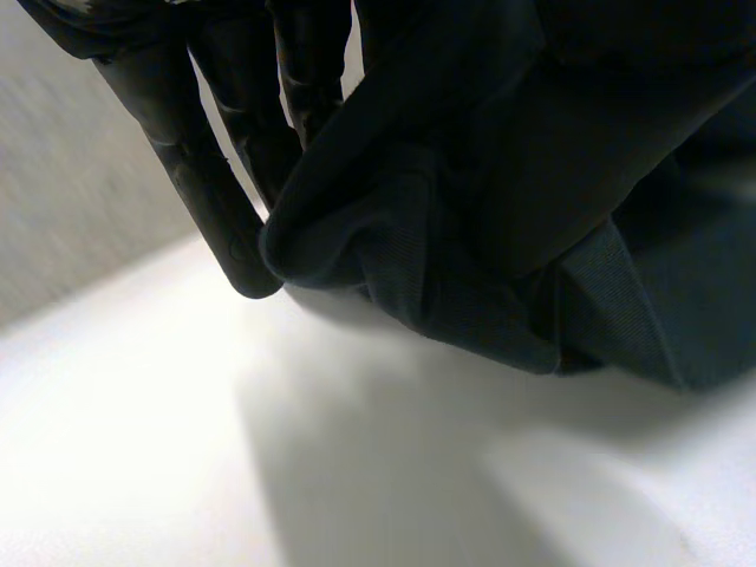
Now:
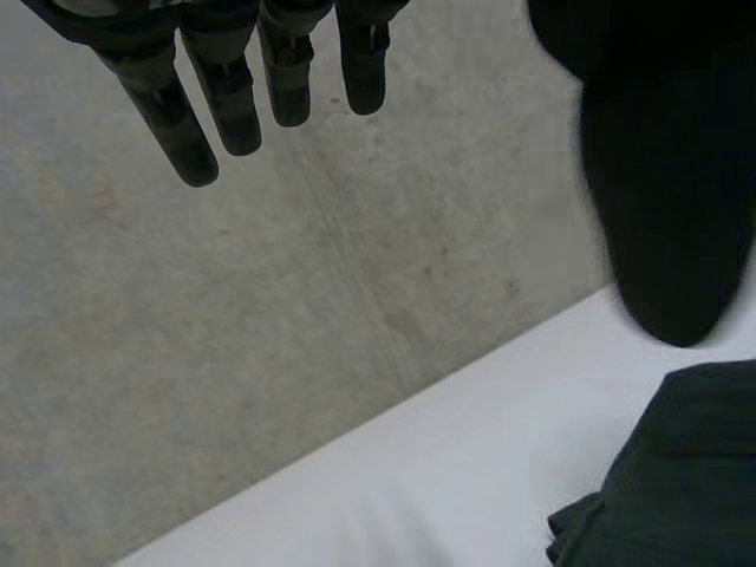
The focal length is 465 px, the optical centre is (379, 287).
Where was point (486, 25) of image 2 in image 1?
out of view
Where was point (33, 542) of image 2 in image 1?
out of view
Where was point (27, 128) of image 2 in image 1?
out of view
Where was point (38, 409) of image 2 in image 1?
out of view
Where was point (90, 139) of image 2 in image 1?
out of view
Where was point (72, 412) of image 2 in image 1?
out of view
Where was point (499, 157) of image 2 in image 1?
out of view
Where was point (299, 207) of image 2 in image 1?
out of view
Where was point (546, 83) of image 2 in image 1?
out of view
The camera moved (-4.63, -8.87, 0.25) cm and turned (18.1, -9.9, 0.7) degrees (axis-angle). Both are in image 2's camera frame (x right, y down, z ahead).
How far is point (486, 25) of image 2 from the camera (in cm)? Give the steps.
In image 1: out of view, so can't triangulate
Depth ≈ 70.1 cm
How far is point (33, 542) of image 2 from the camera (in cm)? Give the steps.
In image 1: out of view, so can't triangulate
Depth ≈ 54.5 cm
